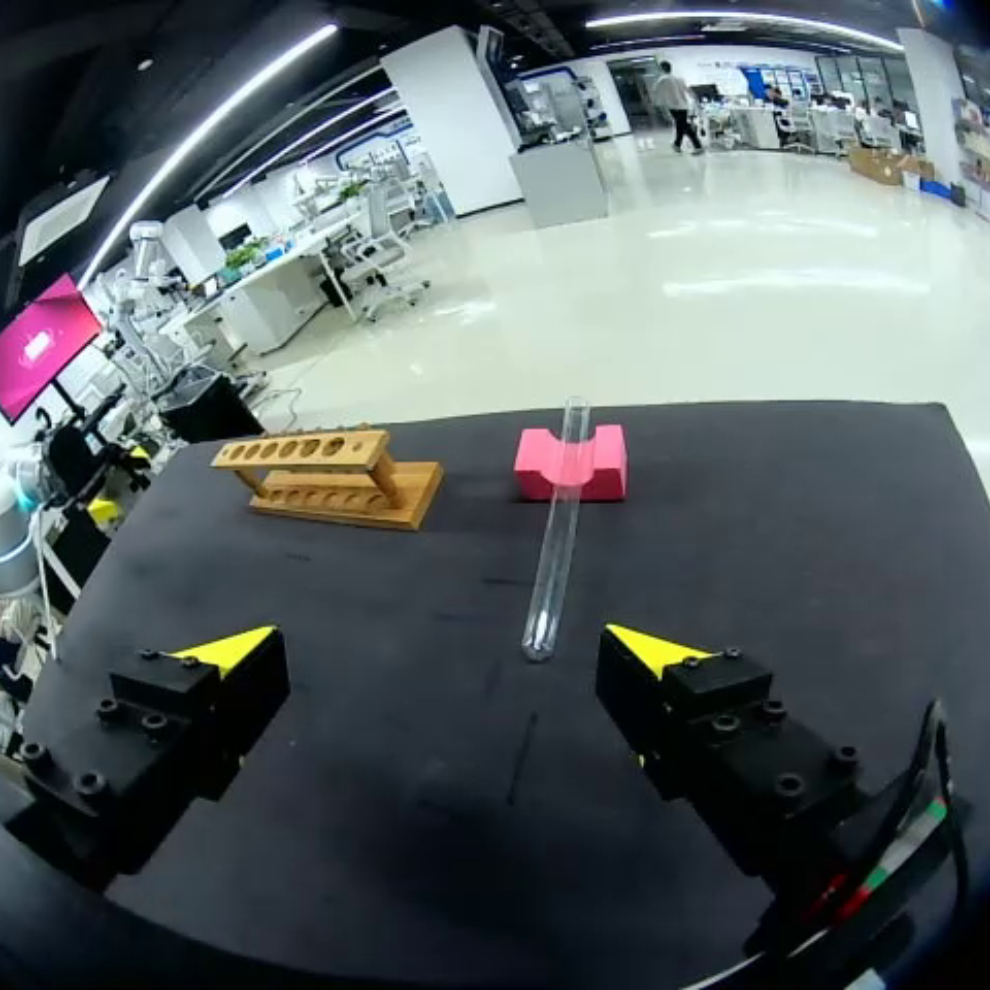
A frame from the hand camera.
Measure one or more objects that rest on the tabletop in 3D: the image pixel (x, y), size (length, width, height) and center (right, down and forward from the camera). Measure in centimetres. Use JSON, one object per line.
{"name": "pink test tube holder", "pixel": [539, 463], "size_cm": [7.8, 4.3, 3.7], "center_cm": [6.0, -2.2, 32.8]}

